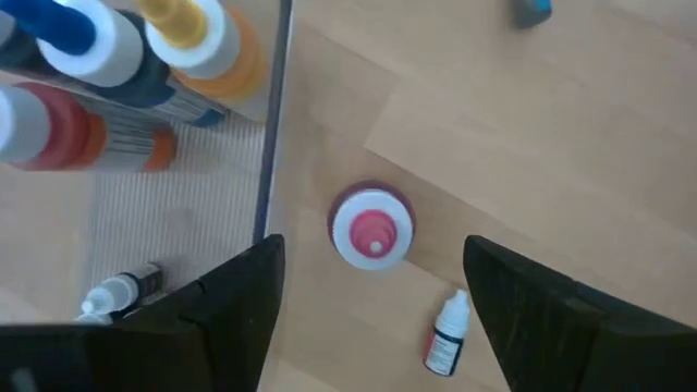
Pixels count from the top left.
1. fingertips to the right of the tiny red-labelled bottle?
No
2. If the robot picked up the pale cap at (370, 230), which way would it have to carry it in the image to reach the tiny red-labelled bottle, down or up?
down
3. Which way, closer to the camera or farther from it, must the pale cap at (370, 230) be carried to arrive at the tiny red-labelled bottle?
farther
